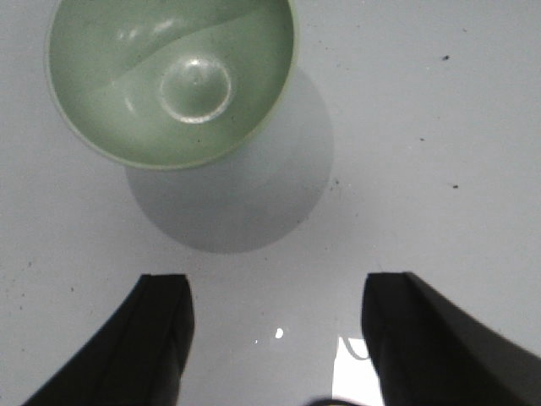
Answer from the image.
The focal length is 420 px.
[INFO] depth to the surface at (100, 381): 0.077 m
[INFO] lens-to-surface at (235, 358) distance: 0.254 m
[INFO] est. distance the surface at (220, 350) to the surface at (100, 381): 0.188 m
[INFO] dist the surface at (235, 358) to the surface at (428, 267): 0.129 m
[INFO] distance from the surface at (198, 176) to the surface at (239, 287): 0.075 m
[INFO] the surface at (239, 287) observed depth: 0.259 m
